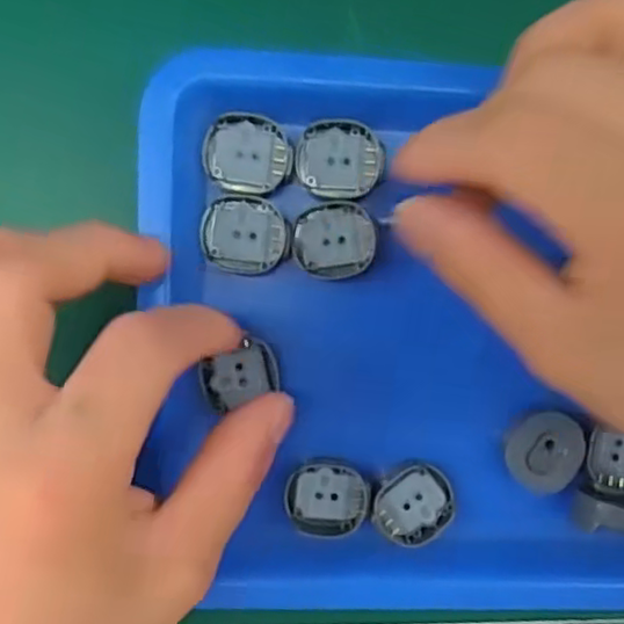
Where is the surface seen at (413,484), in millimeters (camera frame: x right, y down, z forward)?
(36, 60, 257)

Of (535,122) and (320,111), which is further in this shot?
(320,111)

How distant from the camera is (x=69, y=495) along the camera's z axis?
0.175 m

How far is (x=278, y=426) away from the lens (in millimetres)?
224

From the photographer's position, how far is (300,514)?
258 millimetres

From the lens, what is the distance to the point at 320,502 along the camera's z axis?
257 millimetres

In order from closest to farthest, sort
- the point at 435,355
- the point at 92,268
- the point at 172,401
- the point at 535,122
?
the point at 535,122 < the point at 92,268 < the point at 172,401 < the point at 435,355

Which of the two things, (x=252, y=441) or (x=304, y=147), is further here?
(x=304, y=147)

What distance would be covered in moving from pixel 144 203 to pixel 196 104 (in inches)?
1.36

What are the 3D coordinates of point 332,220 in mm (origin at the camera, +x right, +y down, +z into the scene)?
(7, -31, 254)

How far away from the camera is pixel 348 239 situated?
25.5 centimetres

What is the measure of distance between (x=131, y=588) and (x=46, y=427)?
4.6 cm

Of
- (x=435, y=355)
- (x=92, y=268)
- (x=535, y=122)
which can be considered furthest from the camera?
(x=435, y=355)

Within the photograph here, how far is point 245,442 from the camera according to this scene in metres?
0.216

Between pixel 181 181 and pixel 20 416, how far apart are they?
0.093 m

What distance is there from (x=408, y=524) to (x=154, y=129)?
0.506 feet

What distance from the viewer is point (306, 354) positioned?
274 millimetres

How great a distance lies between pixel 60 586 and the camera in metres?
0.177

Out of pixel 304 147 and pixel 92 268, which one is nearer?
pixel 92 268

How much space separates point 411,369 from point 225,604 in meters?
0.107

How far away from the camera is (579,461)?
24.8cm

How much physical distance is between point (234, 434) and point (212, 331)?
3.1cm

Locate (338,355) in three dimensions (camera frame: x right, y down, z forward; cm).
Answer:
(1.0, 1.6, 27.4)
